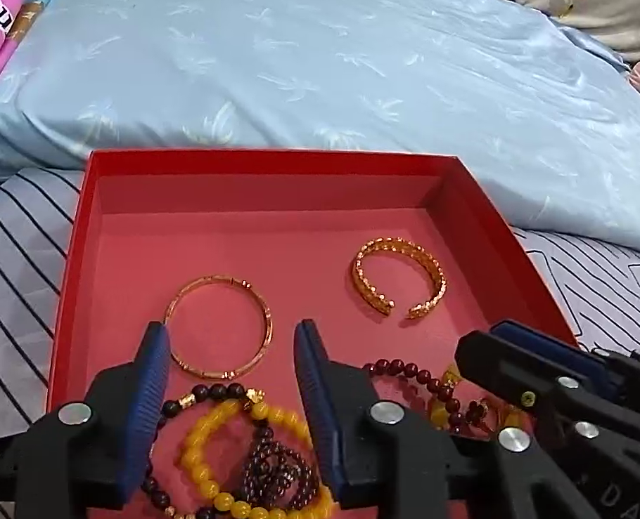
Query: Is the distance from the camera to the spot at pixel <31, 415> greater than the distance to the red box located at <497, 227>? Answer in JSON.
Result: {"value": false}
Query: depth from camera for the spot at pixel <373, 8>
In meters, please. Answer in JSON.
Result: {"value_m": 0.556}
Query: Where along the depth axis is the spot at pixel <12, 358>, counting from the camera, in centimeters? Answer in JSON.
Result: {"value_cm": 16.8}
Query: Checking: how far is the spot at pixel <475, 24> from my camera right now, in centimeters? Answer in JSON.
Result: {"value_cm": 67.2}
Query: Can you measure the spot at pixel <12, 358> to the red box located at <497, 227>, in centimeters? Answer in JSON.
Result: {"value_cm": 28.1}
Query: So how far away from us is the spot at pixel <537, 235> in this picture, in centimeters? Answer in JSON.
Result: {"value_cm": 32.7}
